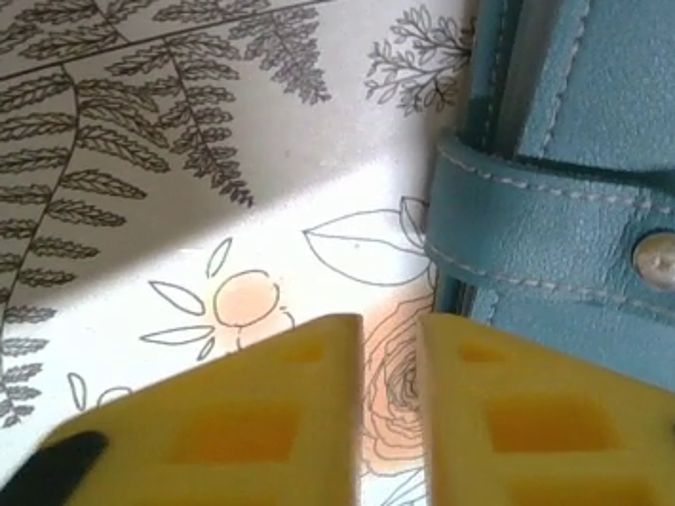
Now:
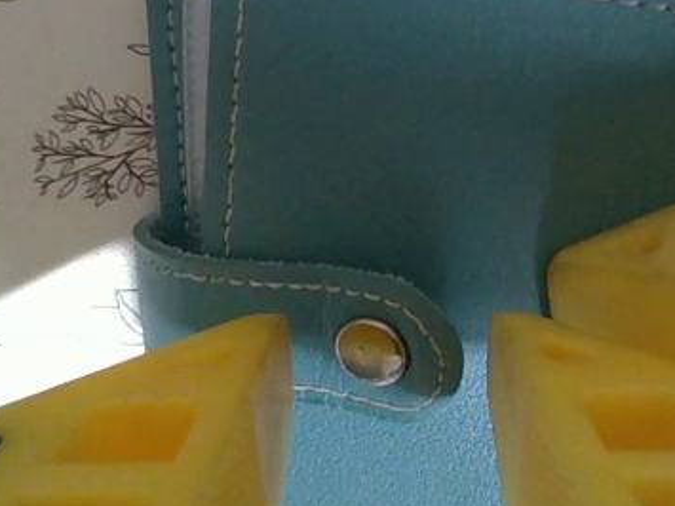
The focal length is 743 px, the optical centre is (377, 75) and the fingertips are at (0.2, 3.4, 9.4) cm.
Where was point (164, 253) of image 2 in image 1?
[482, 160]
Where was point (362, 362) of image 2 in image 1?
[655, 270]
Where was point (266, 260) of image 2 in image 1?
[584, 173]
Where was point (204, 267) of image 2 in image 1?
[525, 175]
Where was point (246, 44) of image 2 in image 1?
out of view
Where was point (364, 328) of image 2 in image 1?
[664, 240]
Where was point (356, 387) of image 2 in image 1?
[639, 292]
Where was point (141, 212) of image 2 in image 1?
[438, 126]
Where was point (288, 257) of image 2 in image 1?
[603, 172]
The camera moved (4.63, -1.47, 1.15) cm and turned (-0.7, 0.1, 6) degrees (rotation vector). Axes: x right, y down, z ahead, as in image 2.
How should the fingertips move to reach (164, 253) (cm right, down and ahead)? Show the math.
In image 1: (482, 160)
Lens distortion: small
With the camera's turn undone = (482, 160) rotated by (0.7, -0.1, -6) degrees = (488, 139)
Disparity in x = 488 - 164 = 324 px
Pixels from centre = 488 - 377 = 111 px
Depth = (focal length * move right - pixels from centre * move ahead) / disparity = (743 * 4.63 - 111 * 1.15) / 324 = (3440.09 - 127.65) / 324 = 3312.44 / 324 = 10.2 cm
Right of the camera = (x - centre x) * depth / focal length = (164 - 377) * 10.2 / 743 = -2.9 cm
Down from the camera = (y - centre y) * depth / focal length = (253 - 75) * 10.2 / 743 = 2.4 cm
From the fingertips = (right, down, depth) - fingertips = (-2.9, 2.4, 10.2) - (0.2, 3.4, 9.4) = (-3.1, -1.0, 0.8) cm
If I closed now, would that point be between the fingertips? maybe
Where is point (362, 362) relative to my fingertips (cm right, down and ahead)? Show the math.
In image 1: (655, 270)
Lens distortion: small
With the camera's turn undone = (655, 270) rotated by (0.7, -0.1, -6) degrees = (671, 230)
Disparity in x = 671 - 362 = 309 px
Pixels from centre = 671 - 377 = 294 px
Depth = (focal length * move right - pixels from centre * move ahead) / disparity = (743 * 4.63 - 294 * 1.15) / 309 = (3440.09 - 338.1) / 309 = 3101.99 / 309 = 10.0 cm
Right of the camera = (x - centre x) * depth / focal length = (362 - 377) * 10.0 / 743 = -0.2 cm
Down from the camera = (y - centre y) * depth / focal length = (362 - 75) * 10.0 / 743 = 3.9 cm
From the fingertips = (right, down, depth) - fingertips = (-0.2, 3.9, 10.0) - (0.2, 3.4, 9.4) = (-0.4, 0.5, 0.6) cm
If I closed now, would that point be between the fingertips? yes
